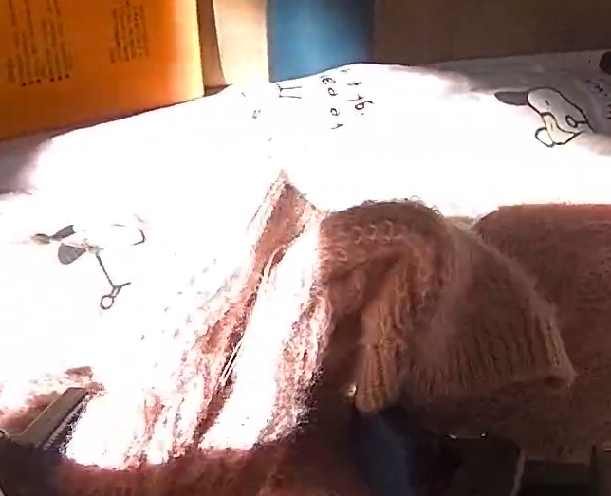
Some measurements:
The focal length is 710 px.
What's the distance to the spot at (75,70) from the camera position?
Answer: 39.9cm
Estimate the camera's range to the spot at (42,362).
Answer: 18.7cm
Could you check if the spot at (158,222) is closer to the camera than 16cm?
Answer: No
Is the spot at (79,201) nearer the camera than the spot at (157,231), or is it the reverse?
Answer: The spot at (157,231)
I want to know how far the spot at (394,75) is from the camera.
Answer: 38.1cm
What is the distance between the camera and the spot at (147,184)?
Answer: 28.4cm
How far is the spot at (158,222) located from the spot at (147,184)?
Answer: 3.9cm
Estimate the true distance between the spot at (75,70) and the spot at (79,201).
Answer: 15.3cm
